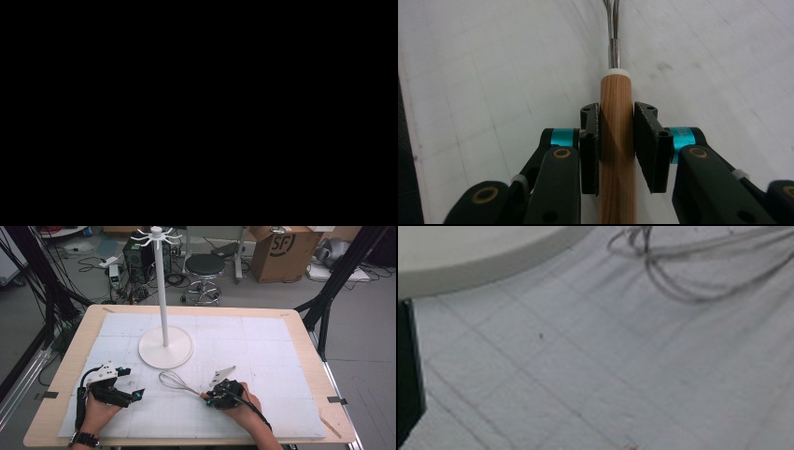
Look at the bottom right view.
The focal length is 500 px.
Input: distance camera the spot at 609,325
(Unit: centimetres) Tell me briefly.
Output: 17.9 cm.
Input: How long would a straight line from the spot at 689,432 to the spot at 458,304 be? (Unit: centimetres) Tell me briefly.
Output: They're about 9.1 cm apart.
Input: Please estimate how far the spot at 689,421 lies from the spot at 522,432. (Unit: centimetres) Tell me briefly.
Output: About 5.2 cm.
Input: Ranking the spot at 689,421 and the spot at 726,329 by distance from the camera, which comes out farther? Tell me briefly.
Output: That would be the spot at 726,329.
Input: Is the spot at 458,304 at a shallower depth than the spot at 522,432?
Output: no
